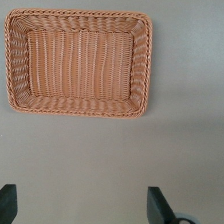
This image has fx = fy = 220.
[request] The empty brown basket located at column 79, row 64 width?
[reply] 24.3cm
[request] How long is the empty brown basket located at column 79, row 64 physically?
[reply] 34.6cm
